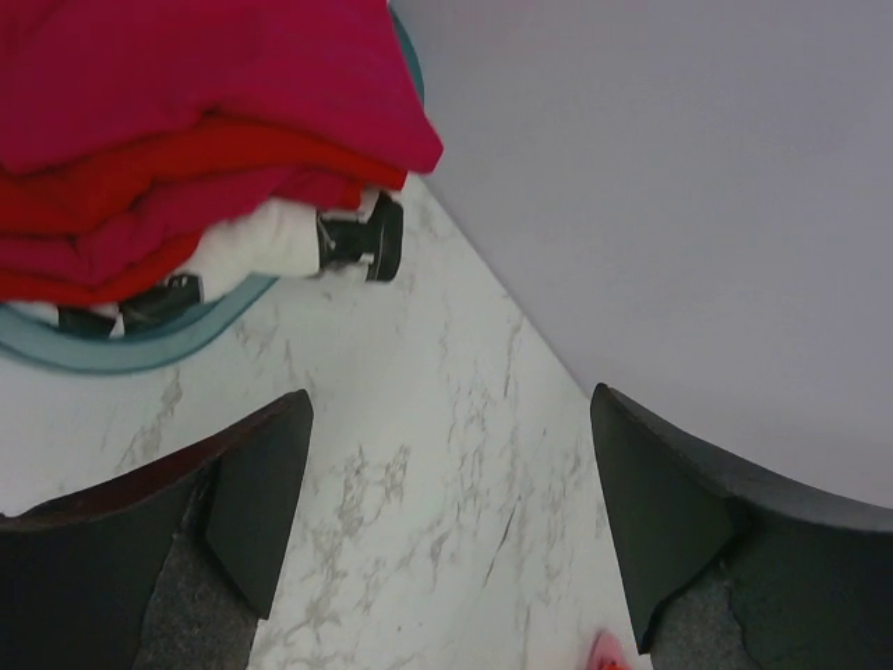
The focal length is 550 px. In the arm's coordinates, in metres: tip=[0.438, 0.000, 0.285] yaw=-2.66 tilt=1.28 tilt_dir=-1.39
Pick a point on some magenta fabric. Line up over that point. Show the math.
Magenta fabric: pixel (98, 73)
Going straight down, the gripper lands at: (144, 452)
Offset right in the picture ≈ -0.076 m
Offset up in the picture ≈ 0.157 m
Picture right, in the arm's axes = (cos(yaw), sin(yaw)) = (cos(-2.66), sin(-2.66)) = (-0.886, -0.463)
Picture up, in the arm's axes = (-sin(yaw), cos(yaw)) = (0.463, -0.886)
Move = offset right * picture right + offset up * picture up = -0.076 * (-0.886, -0.463) + 0.157 * (0.463, -0.886) = (0.140, -0.104) m
Target = tip + move = (0.438, 0.000) + (0.140, -0.104) = (0.578, -0.104) m
Length of the move = sqrt(0.140^2 + (-0.104)^2) = 0.174 m
Lined up to begin with (within 0.02 m)? 0.174 >= 0.02, so no
